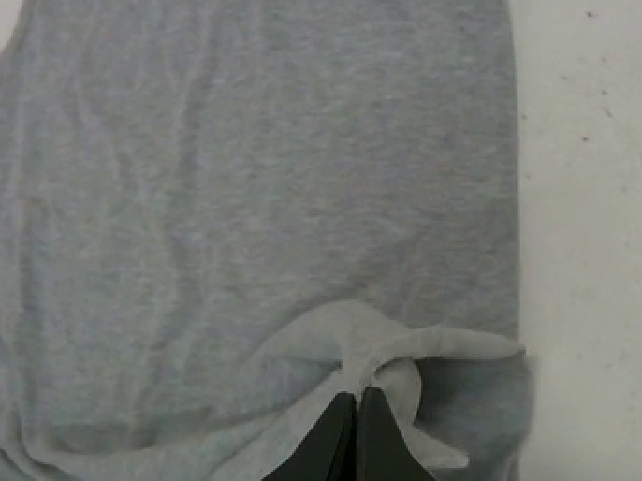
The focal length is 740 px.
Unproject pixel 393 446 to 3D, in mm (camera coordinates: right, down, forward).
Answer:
(11, 31, 110)

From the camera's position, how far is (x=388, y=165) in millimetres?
317

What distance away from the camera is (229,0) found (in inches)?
15.37

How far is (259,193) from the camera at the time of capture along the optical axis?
0.359 m

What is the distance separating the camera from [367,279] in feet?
1.032

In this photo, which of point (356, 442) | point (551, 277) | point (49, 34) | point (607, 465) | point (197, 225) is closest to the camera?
point (356, 442)

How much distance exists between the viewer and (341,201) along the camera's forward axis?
1.081ft

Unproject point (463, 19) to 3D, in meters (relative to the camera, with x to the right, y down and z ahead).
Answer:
(0.059, -0.090, 0.306)

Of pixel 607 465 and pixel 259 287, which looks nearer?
pixel 607 465

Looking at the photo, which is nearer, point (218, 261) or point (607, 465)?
point (607, 465)

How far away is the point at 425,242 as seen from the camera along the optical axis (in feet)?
0.987

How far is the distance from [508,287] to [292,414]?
4.23 inches

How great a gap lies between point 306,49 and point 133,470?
0.733ft

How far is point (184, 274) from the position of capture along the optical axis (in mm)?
379

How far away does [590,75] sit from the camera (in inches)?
10.64

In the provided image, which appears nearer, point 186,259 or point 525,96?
point 525,96

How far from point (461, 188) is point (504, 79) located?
0.045 m

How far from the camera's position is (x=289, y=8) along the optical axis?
0.365 m

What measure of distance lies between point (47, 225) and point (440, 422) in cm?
28.9

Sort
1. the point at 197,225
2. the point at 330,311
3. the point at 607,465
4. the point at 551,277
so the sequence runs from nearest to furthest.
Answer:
1. the point at 607,465
2. the point at 551,277
3. the point at 330,311
4. the point at 197,225

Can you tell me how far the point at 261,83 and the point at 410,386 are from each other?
0.177 metres

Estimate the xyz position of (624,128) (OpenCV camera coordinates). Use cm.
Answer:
(10.9, -4.0, 25.9)

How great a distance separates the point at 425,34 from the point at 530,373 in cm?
14.8
